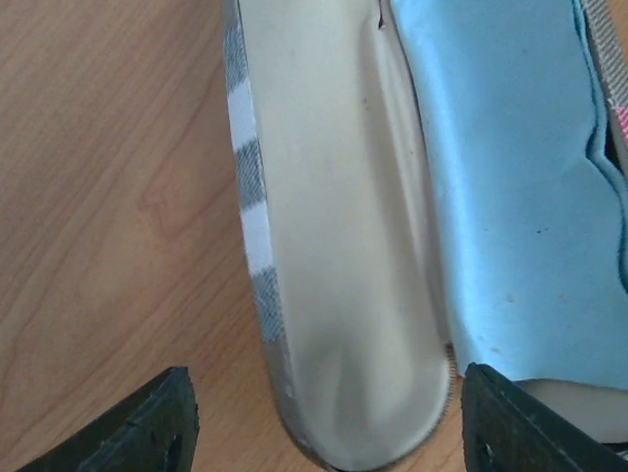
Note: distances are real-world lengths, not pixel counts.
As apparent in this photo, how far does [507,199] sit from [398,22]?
0.223 ft

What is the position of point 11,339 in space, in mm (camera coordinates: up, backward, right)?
(-41, -172, -119)

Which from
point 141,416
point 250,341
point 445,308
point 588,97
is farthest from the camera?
point 250,341

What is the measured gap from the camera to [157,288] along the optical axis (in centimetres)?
16.3

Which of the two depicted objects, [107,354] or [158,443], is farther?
[107,354]

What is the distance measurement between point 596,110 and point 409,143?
0.053m

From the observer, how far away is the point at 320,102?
0.137 meters

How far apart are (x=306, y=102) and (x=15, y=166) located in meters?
0.132

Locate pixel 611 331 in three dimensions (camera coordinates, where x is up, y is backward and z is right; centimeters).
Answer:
(-2.2, -9.9, 6.9)

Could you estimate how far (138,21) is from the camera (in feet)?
0.591

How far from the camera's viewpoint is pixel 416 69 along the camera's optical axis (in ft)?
0.449

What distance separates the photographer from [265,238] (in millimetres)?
105

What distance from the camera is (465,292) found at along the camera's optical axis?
0.400ft

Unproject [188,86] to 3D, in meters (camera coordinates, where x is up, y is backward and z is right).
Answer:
(0.059, -0.171, -0.049)

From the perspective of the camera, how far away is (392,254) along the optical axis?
0.137m

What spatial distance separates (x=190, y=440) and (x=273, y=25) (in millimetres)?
112

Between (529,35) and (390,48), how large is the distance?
0.045 meters

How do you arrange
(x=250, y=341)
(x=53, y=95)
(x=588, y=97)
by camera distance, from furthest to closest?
1. (x=53, y=95)
2. (x=250, y=341)
3. (x=588, y=97)

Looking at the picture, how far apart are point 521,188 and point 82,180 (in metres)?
0.160

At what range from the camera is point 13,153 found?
183 millimetres

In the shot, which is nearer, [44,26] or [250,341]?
[250,341]

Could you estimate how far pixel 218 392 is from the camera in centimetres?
15.3

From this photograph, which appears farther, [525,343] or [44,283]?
[44,283]
